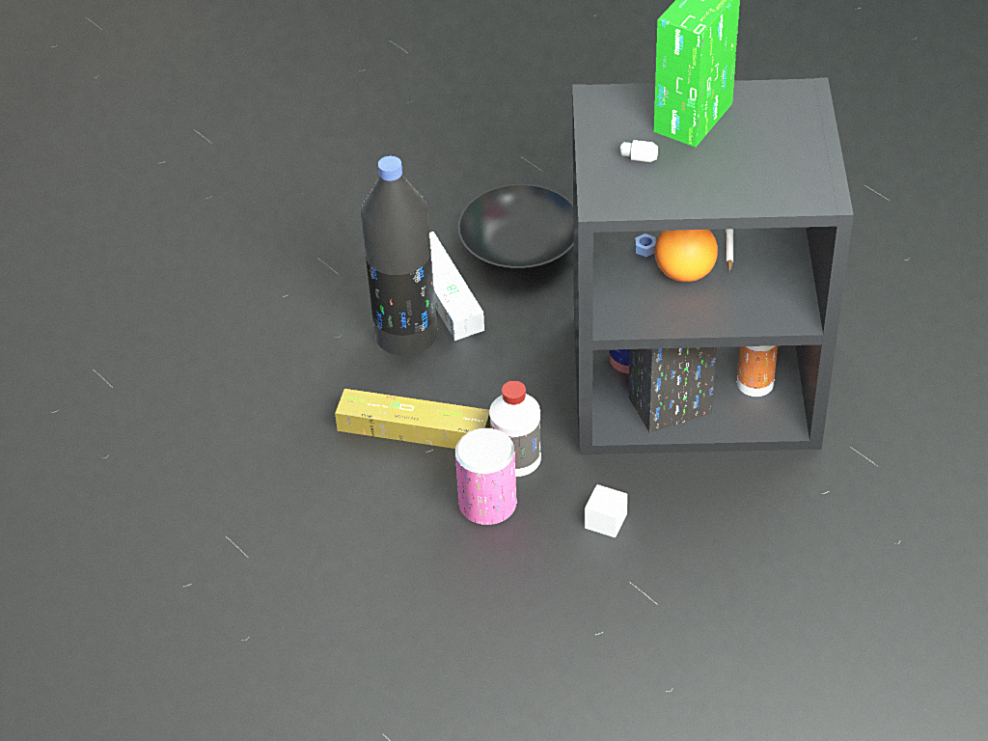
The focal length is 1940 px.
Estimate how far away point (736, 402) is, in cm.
257.6
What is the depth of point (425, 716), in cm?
227.9
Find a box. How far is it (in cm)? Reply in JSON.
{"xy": [407, 418], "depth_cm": 255.1}
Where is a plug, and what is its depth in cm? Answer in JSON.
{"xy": [640, 150], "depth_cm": 229.5}
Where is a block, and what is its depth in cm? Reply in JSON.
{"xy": [606, 510], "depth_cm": 242.8}
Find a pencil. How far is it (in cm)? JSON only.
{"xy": [729, 248], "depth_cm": 248.0}
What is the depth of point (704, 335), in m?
2.388
